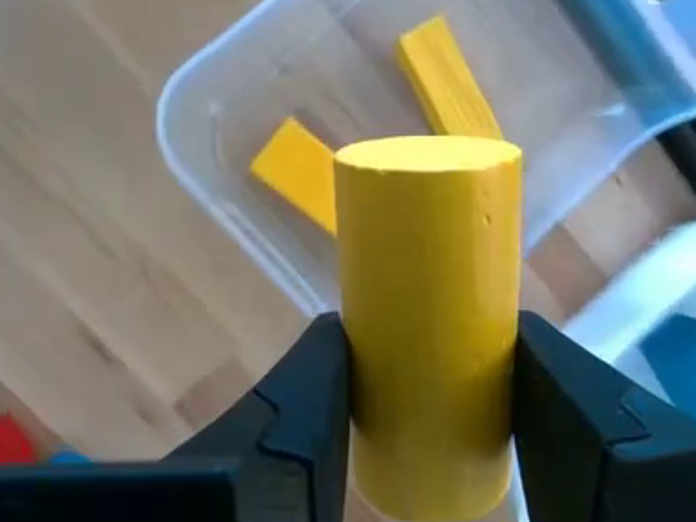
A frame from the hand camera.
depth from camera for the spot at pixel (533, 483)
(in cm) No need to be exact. 9 centimeters
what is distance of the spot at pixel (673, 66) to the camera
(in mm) 248 millimeters
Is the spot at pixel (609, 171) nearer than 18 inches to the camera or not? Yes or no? Yes
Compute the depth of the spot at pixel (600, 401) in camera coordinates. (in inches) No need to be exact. 3 inches
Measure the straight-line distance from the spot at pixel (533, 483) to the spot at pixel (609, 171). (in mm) 245 millimeters
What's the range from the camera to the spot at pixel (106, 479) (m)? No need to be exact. 0.04 meters
